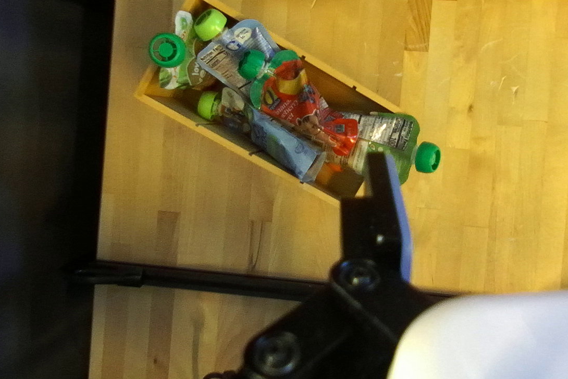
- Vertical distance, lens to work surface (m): 0.65
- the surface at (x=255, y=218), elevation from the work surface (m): 0.00
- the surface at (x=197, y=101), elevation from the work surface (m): 0.05
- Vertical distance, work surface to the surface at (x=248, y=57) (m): 0.10
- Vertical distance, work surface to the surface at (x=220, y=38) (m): 0.11
